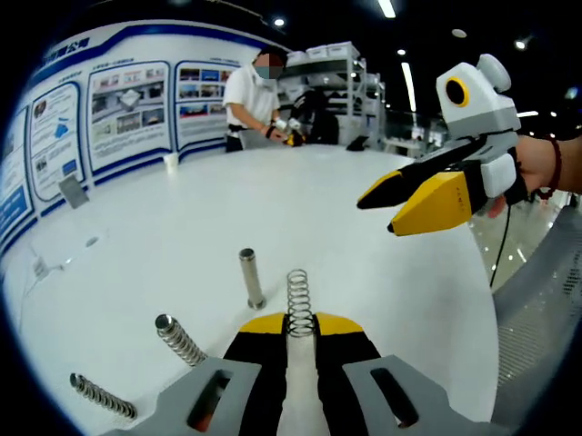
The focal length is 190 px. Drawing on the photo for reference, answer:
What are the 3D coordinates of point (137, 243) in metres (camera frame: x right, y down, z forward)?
(-0.257, 0.034, 0.235)

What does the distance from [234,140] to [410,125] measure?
4.510 metres

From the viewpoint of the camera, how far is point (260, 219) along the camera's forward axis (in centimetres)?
31.0

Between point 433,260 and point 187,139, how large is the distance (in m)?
2.381

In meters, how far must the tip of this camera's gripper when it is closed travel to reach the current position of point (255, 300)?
0.053

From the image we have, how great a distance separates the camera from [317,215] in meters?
0.320

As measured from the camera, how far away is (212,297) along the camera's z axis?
0.164 meters

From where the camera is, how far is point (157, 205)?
0.375 meters

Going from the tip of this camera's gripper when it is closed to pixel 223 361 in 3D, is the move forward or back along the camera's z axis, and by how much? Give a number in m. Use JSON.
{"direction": "back", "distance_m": 0.059}

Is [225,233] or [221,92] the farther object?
[221,92]

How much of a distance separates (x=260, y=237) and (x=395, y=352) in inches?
8.35

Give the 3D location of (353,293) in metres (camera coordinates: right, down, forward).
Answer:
(0.055, 0.068, 0.171)

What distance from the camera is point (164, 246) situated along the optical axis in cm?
23.3

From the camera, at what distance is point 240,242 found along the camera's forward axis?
0.250m

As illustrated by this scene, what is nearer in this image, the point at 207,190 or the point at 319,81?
the point at 207,190

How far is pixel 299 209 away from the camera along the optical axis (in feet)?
1.129

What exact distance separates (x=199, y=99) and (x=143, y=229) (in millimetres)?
2225

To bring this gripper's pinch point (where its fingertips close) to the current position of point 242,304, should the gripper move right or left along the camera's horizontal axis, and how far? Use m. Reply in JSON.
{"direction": "left", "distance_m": 0.052}

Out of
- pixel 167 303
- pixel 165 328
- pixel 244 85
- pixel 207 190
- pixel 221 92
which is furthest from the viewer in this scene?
pixel 221 92

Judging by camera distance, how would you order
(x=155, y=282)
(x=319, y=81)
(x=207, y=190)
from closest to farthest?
(x=155, y=282), (x=207, y=190), (x=319, y=81)

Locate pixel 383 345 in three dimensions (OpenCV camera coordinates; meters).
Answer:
(0.069, 0.097, 0.118)

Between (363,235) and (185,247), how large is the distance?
0.827 ft

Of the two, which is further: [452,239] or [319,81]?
[319,81]

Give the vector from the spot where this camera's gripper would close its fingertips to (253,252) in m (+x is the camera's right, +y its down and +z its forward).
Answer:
(-0.034, -0.037, 0.021)

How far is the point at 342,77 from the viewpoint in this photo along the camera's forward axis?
2747mm

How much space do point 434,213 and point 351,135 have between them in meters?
2.397

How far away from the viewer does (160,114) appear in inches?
55.85
